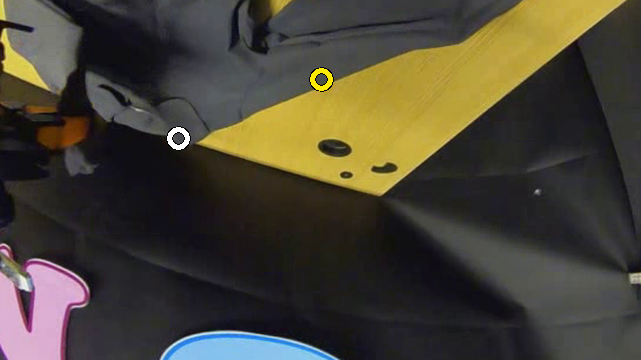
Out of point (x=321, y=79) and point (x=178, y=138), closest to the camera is point (x=321, y=79).
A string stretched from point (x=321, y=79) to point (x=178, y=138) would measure 30.8 cm.
